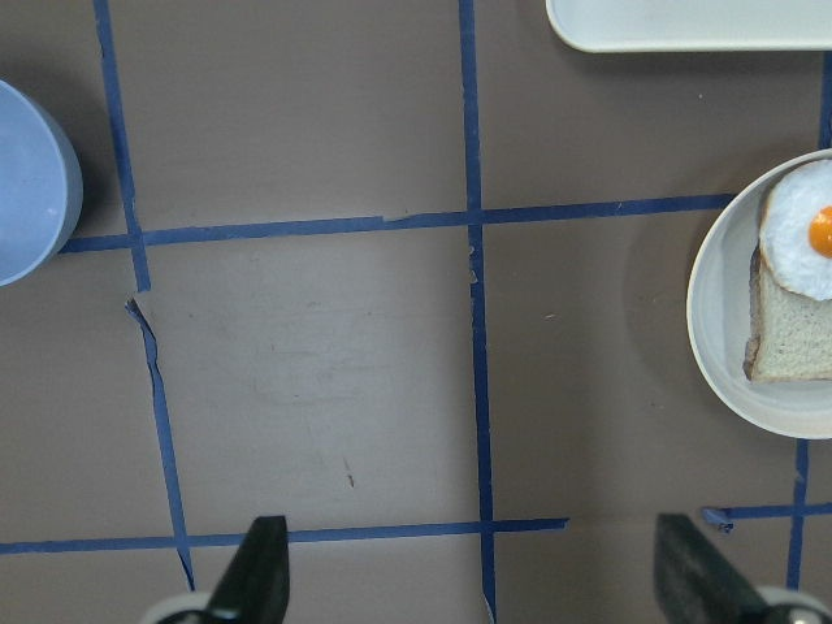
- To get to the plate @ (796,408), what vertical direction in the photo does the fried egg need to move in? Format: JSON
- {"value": "down"}
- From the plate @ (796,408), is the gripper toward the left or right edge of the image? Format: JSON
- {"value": "left"}
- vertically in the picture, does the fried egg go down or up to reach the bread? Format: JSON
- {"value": "down"}
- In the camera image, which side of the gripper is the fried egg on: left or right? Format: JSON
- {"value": "right"}
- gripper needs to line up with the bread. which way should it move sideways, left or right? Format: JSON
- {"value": "right"}
